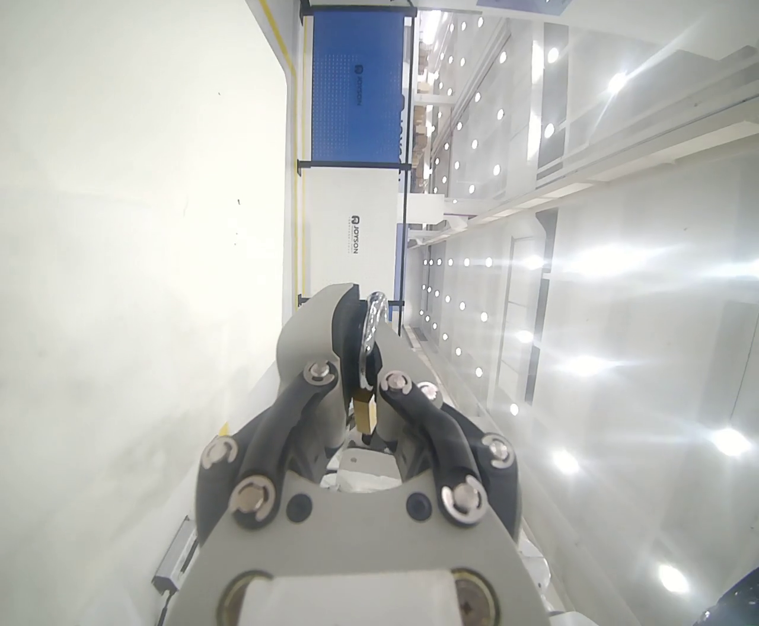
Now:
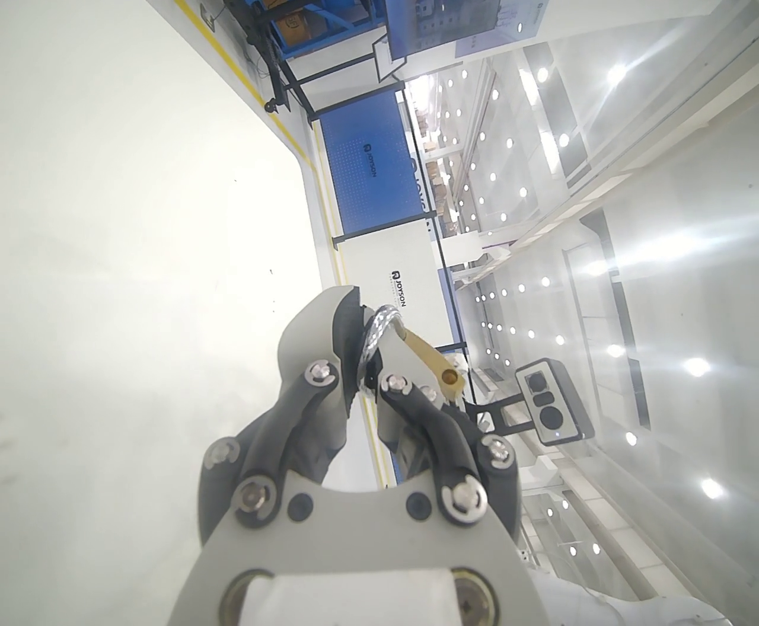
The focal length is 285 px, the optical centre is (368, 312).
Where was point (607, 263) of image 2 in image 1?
[544, 260]
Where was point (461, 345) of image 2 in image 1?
[400, 303]
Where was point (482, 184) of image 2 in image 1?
[462, 147]
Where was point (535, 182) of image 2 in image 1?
[510, 163]
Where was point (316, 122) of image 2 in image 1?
[309, 18]
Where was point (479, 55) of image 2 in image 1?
[500, 12]
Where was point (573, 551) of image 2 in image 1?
hidden
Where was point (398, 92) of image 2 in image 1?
[408, 17]
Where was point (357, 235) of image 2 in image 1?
[325, 165]
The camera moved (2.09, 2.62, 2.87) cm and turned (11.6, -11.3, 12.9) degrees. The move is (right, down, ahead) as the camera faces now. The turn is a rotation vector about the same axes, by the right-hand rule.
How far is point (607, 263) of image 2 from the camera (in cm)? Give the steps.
In image 1: (544, 260)
Lens distortion: too large to triangulate
Depth ≈ 420.7 cm
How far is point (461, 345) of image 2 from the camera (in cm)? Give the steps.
In image 1: (400, 303)
Lens distortion: small
With the camera's turn undone = (400, 303) rotated by (-11.6, 11.3, -12.9) degrees = (463, 348)
Shift in y = 348 - 345 = 3 px, too small to triangulate
Depth ≈ 295.1 cm
